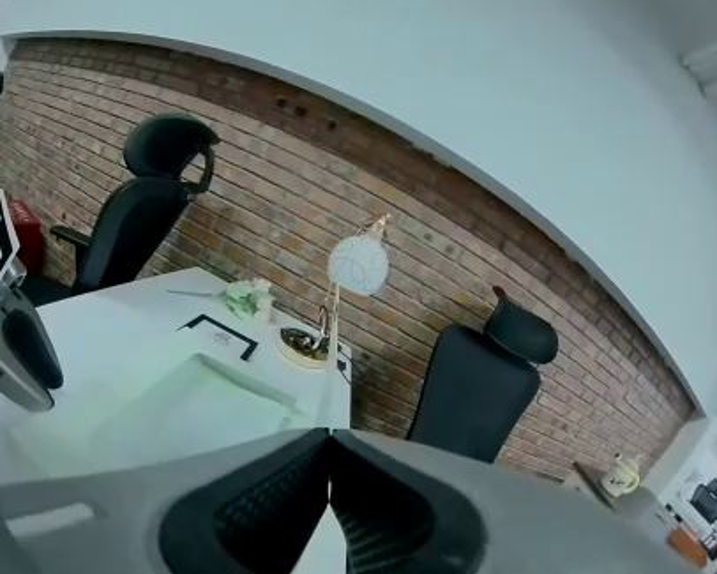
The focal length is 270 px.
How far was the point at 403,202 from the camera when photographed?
0.838 metres

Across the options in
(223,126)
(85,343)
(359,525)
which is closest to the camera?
(359,525)

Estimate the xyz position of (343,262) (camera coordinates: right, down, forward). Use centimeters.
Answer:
(-3.0, -5.1, 53.9)

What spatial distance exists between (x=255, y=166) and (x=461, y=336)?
2.718ft

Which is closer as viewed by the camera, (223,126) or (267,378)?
(267,378)

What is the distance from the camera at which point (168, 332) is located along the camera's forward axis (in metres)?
0.444

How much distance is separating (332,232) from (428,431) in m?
0.672

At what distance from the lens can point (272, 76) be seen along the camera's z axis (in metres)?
0.699

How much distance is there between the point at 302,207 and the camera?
83.2cm

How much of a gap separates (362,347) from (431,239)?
0.433 meters

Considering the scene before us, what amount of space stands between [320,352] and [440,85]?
0.810m

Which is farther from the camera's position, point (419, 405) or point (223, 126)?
point (223, 126)

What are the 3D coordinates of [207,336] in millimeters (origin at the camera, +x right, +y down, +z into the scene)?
(-313, 102, 496)

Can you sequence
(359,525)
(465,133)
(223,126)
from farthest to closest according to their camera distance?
(223,126), (465,133), (359,525)

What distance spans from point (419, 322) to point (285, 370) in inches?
20.34

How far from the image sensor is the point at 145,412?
244 millimetres

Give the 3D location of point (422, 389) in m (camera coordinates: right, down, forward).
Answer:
(0.181, 0.280, 0.699)

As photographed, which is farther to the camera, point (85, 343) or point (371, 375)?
point (371, 375)

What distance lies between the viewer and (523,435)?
101.3cm

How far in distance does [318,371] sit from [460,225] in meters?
0.640

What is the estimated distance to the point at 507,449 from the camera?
1022mm

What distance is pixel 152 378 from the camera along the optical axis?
270mm

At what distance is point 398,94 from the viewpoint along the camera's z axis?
25.89 inches
